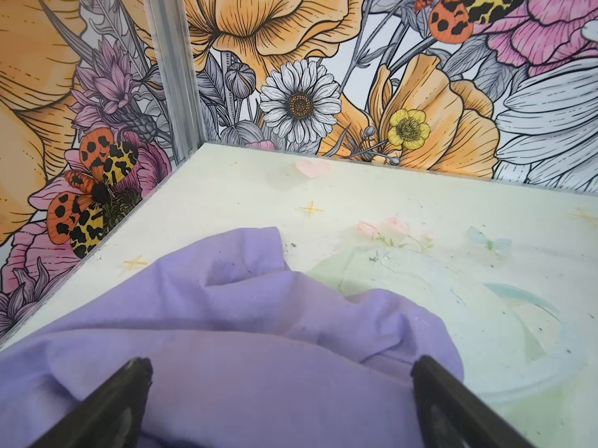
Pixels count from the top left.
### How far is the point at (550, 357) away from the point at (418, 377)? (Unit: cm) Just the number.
19.6

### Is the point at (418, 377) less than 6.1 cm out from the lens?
Nope

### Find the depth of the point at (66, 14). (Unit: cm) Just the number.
25.1

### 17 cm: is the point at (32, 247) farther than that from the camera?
Yep

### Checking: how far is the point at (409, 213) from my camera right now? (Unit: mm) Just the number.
337

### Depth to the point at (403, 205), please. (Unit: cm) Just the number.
34.9

